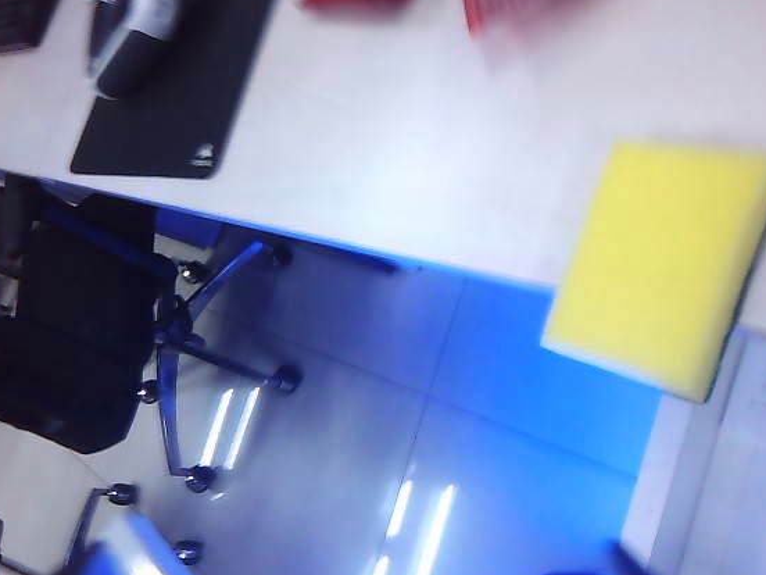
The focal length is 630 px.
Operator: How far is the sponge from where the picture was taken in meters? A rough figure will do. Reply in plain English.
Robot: The sponge has a depth from the camera of 0.26 metres.
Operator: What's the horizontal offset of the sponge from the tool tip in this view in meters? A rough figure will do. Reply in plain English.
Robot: The side-to-side move that centers the gripper on the sponge is 0.10 metres right.
